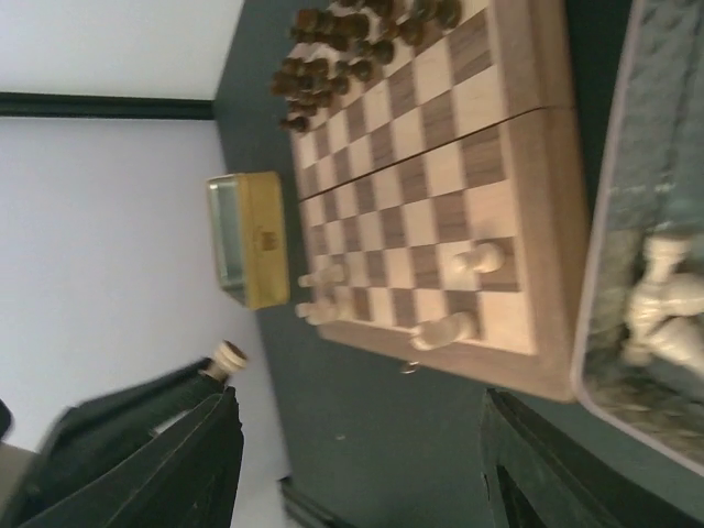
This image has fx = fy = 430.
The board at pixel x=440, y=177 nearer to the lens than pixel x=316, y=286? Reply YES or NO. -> YES.
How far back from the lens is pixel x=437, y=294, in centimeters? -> 28.2
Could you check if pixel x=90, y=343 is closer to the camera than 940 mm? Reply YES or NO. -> YES.
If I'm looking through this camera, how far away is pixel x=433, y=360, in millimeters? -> 295
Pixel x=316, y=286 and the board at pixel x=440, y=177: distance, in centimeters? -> 21.7
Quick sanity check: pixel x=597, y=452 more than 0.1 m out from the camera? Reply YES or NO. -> YES.
